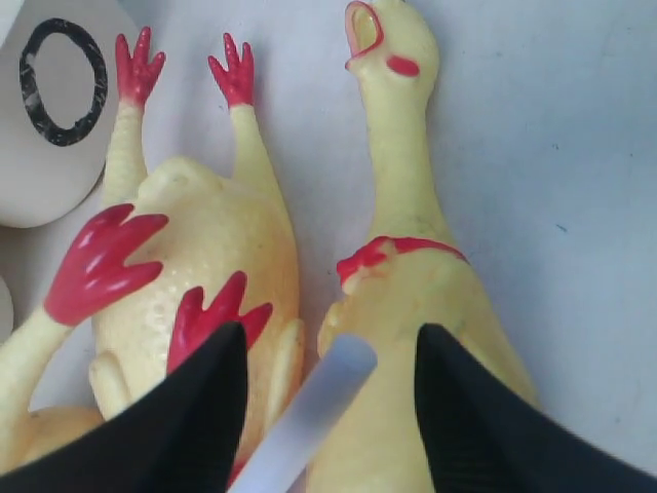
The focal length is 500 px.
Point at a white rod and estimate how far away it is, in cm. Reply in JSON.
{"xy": [332, 385], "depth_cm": 11.9}
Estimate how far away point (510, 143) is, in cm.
24.6
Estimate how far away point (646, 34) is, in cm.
24.6
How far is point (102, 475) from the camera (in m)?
0.061
